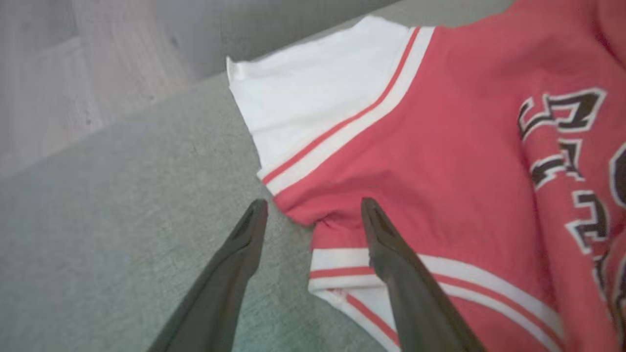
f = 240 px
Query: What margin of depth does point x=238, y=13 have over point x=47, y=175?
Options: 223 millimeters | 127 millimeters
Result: 127 millimeters
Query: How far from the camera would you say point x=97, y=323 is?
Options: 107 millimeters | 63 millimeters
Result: 107 millimeters
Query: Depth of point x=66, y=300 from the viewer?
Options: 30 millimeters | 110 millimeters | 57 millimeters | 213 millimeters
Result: 110 millimeters
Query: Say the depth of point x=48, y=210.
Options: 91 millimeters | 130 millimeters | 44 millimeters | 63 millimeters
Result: 130 millimeters
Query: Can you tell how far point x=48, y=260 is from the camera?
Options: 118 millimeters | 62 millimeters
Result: 118 millimeters
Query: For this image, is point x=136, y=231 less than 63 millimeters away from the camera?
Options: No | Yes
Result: No
